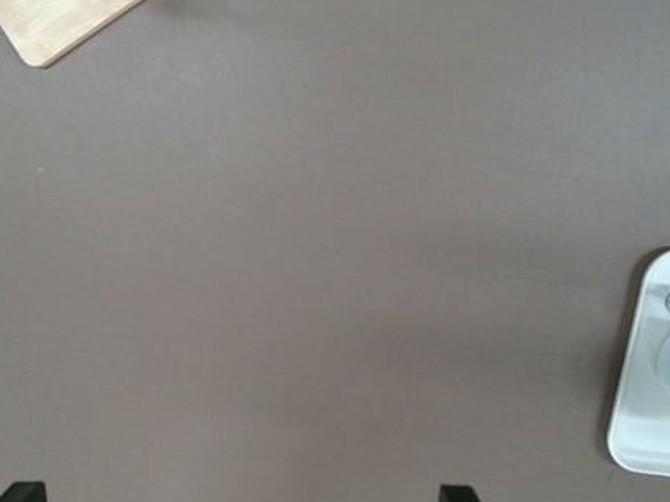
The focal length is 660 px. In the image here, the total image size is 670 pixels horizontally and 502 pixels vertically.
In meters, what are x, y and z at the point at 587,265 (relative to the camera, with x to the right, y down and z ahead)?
(0.231, 0.014, 0.628)

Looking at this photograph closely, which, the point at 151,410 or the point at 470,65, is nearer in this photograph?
the point at 470,65

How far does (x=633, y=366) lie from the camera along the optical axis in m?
0.64

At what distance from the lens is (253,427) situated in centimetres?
64.9

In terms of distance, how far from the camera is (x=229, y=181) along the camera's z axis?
1.998ft

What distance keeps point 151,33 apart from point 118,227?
180mm

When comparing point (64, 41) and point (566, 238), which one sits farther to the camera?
point (566, 238)

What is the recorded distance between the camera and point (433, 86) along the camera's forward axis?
599 mm

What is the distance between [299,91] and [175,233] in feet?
0.57

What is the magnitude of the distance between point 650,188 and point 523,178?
0.372 feet

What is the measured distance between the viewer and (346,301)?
2.065 feet

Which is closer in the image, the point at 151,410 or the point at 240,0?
the point at 240,0

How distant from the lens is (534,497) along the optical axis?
0.67 metres

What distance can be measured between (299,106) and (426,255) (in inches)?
7.04

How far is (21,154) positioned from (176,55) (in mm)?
174

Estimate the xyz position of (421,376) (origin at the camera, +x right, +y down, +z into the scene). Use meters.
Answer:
(0.082, 0.121, 0.643)

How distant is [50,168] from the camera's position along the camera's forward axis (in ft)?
1.98

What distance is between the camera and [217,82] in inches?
23.38

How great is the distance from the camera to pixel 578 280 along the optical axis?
631mm

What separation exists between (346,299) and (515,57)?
263mm

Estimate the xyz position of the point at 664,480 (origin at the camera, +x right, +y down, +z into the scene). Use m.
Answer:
(0.322, 0.226, 0.665)
